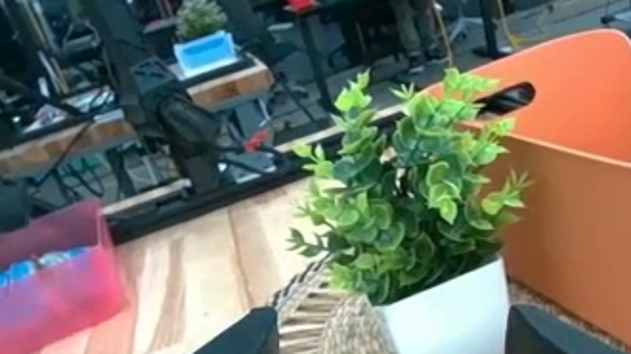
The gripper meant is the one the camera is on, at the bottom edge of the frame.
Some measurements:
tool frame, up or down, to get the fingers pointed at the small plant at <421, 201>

down

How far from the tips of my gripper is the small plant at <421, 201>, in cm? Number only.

18.2

